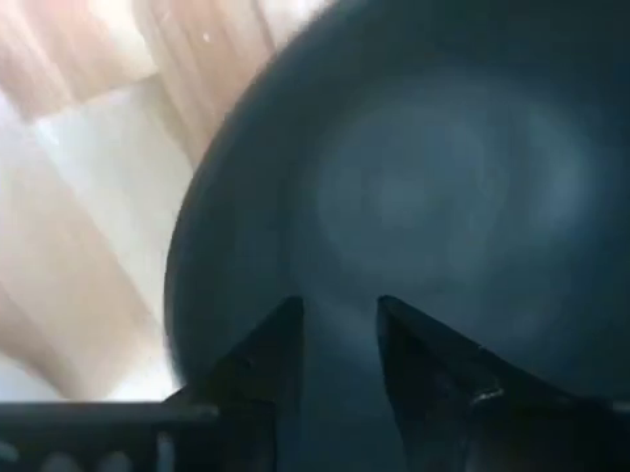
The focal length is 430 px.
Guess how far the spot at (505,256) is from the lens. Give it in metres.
0.160 metres
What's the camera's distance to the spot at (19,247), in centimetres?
14.2 centimetres
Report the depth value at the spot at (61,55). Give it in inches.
4.7 inches
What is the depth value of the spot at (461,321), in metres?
0.164 metres
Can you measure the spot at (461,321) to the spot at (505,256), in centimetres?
3.0 centimetres
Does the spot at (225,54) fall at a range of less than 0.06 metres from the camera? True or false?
false
